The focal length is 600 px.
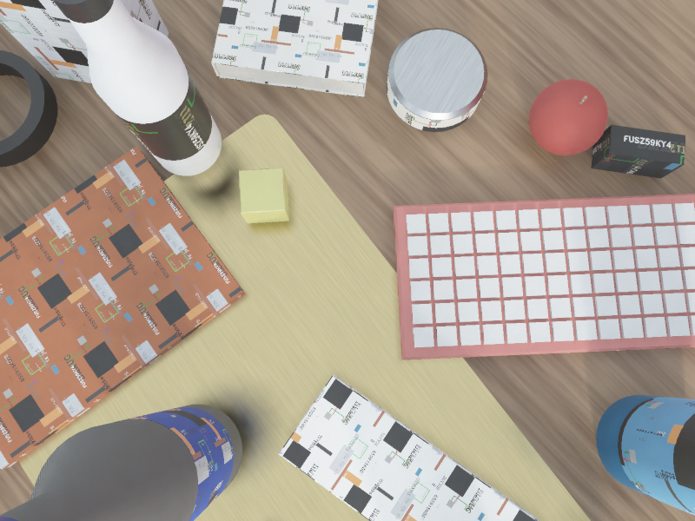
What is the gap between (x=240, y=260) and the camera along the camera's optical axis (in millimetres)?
518

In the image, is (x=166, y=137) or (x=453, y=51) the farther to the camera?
(x=453, y=51)

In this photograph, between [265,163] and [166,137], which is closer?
[166,137]

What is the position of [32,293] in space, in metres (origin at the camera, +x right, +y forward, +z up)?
(-0.261, 0.499, -0.027)

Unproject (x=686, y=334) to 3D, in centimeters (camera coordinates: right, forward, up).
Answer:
(27.6, 49.1, -6.1)

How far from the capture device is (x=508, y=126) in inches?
21.31

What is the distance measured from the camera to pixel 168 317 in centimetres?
49.6

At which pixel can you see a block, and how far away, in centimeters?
[263, 195], 49.1 centimeters

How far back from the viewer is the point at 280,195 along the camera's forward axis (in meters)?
0.491

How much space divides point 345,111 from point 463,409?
0.915ft

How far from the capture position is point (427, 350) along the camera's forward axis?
49.1 cm

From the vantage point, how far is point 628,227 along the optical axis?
1.664 feet

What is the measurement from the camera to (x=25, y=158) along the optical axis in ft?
1.745

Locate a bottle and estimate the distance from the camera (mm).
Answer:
[146,85], 383 mm

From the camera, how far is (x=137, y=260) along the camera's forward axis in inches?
19.87

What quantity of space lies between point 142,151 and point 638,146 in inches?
16.70

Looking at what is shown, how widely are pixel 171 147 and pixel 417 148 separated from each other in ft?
0.693

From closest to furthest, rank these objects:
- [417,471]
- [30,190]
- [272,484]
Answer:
1. [417,471]
2. [272,484]
3. [30,190]

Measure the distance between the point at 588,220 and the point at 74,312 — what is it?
0.435m
